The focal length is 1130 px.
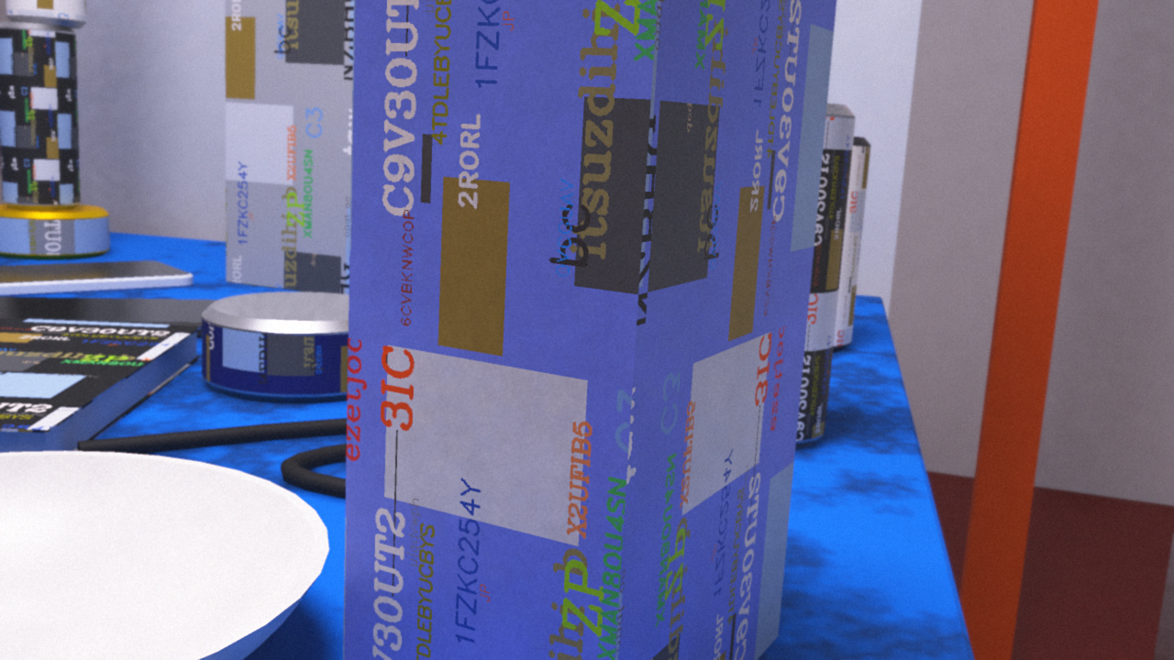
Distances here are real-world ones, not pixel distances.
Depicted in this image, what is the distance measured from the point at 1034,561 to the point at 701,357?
91.00 inches

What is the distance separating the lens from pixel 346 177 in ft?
2.379

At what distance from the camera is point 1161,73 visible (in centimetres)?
256.6

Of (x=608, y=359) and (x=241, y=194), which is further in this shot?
(x=241, y=194)

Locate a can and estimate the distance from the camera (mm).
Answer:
(38, 116), 816 mm

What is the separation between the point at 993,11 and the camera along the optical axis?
265.7cm

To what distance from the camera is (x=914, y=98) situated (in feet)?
8.998

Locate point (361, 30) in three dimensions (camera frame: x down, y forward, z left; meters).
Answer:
(-0.053, 0.199, 0.040)

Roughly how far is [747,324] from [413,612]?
86 millimetres

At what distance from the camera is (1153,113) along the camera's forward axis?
8.478 ft

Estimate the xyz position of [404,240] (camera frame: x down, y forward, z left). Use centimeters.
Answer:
(-1.6, 20.0, 3.2)

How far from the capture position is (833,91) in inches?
36.76

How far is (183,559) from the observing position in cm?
27.9

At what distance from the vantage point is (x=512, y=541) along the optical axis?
198 millimetres

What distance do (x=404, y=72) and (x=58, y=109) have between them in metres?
0.731

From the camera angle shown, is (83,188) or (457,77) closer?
(457,77)

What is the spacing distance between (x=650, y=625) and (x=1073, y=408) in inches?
110.06

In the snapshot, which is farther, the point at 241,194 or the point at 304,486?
the point at 241,194
